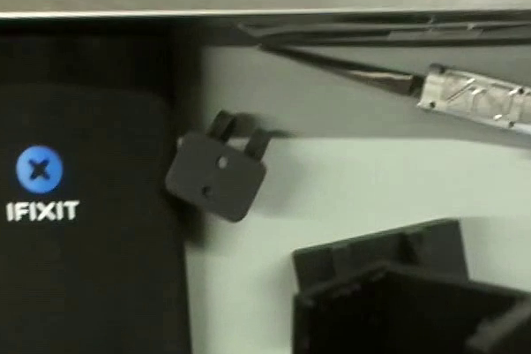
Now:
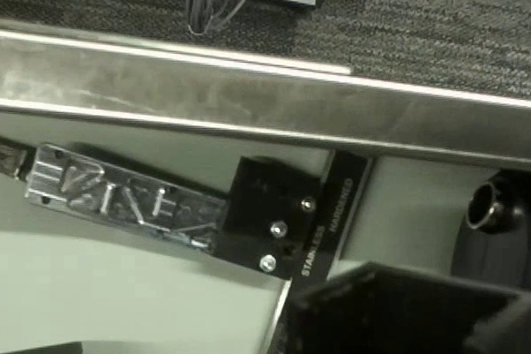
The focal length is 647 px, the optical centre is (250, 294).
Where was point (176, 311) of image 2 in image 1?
[521, 188]
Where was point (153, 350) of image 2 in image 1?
[503, 220]
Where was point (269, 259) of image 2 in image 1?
out of view
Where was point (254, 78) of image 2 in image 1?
out of view
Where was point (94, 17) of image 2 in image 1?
hidden
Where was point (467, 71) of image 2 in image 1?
out of view
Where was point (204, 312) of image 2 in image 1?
out of view
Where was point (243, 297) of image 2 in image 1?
out of view
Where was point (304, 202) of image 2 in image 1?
out of view
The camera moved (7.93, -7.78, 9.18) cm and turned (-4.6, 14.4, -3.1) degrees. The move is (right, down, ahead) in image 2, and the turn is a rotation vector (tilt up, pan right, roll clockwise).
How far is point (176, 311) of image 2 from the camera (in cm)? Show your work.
Match in image 1: (521, 188)
Lens distortion: small
Without the rotation = (521, 188) rotated by (4.6, -14.4, 3.1) degrees = (354, 153)
Parallax in x = 354 - 176 = 178 px
Pixels from centre = 354 - 250 = 104 px
Depth = (focal length * move right - pixels from centre * move ahead) / parallax = (647 * 7.93 - 104 * 9.18) / 178 = (5130.71 - 954.72) / 178 = 4175.99 / 178 = 23.5 cm
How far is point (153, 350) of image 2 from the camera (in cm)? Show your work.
Match in image 1: (503, 220)
Lens distortion: small
Without the rotation = (503, 220) rotated by (4.6, -14.4, 3.1) degrees = (335, 182)
Parallax in x = 335 - 153 = 182 px
Pixels from centre = 335 - 250 = 85 px
Depth = (focal length * move right - pixels from centre * move ahead) / parallax = (647 * 7.93 - 85 * 9.18) / 182 = (5130.71 - 780.3) / 182 = 4350.41 / 182 = 23.9 cm
